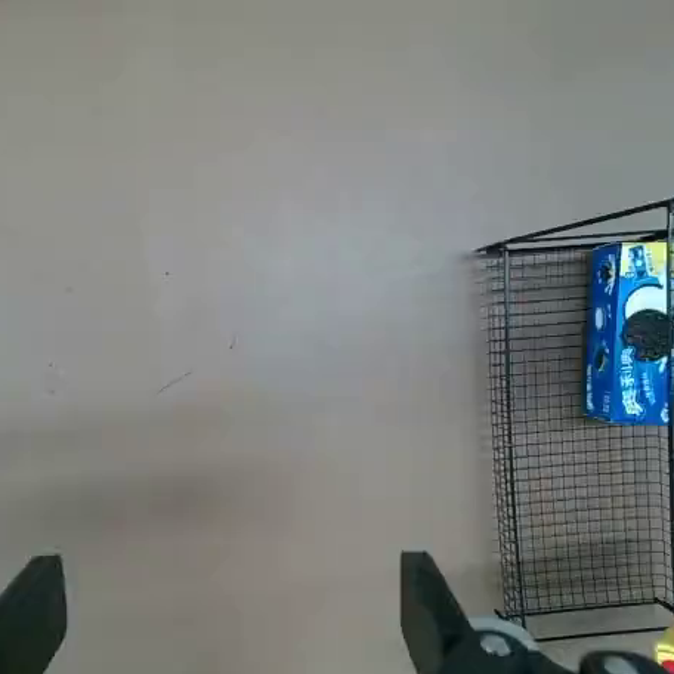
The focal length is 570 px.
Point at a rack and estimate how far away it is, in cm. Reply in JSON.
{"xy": [509, 429], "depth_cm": 61.0}
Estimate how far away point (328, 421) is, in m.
0.609
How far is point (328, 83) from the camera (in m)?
0.590
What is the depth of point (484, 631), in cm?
10.1
